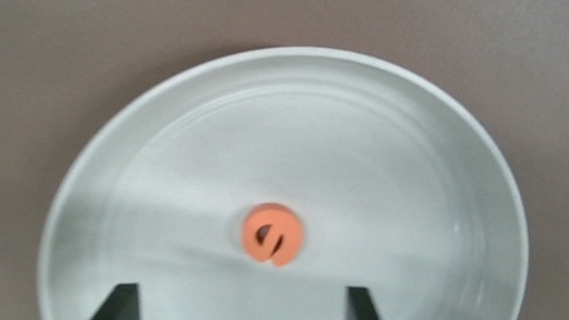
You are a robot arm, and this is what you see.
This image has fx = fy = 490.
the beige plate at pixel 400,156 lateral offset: Right 6.3 cm
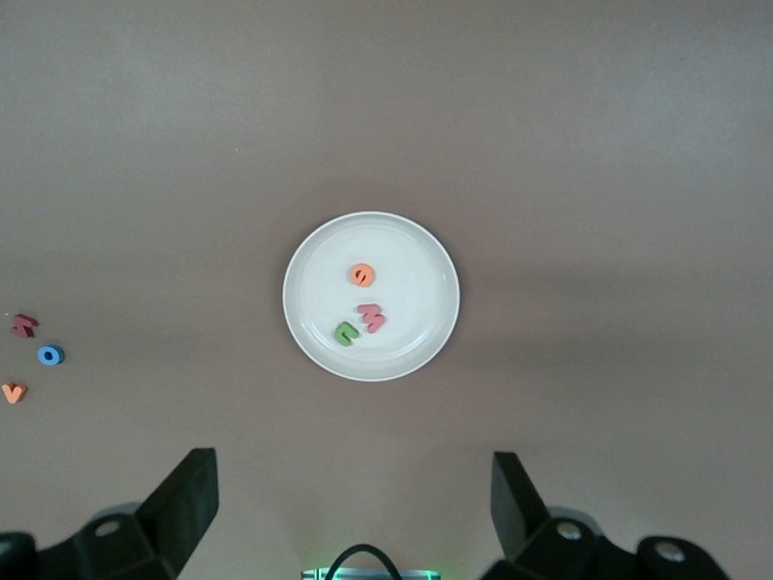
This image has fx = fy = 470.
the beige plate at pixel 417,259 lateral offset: Right 4.6 cm
